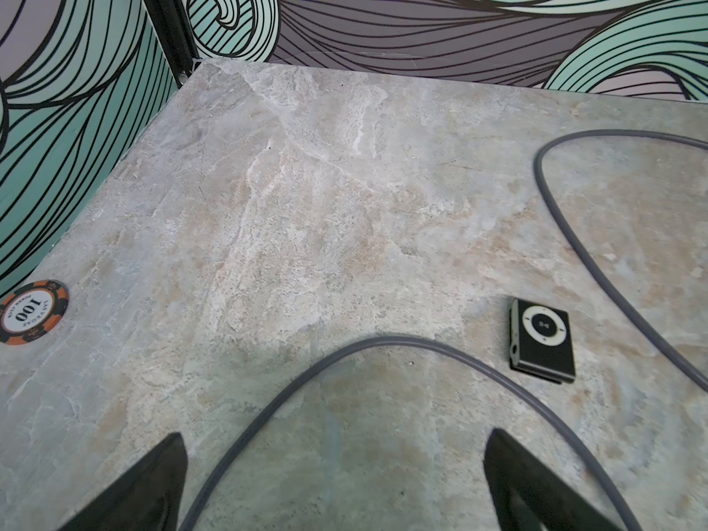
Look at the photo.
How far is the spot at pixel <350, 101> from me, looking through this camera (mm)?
Roughly 321 mm

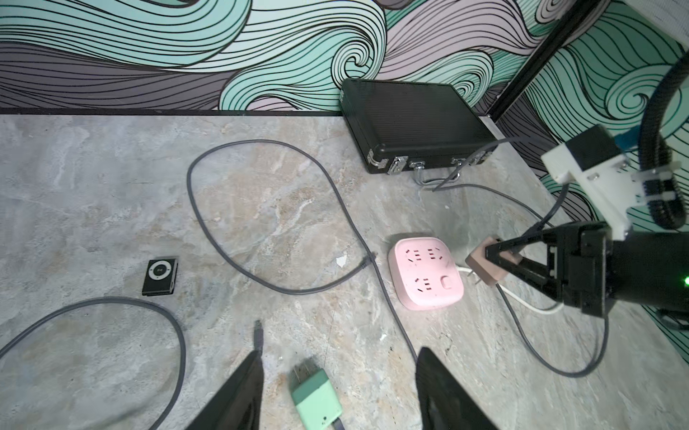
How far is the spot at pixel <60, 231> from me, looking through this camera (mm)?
Roughly 301 mm

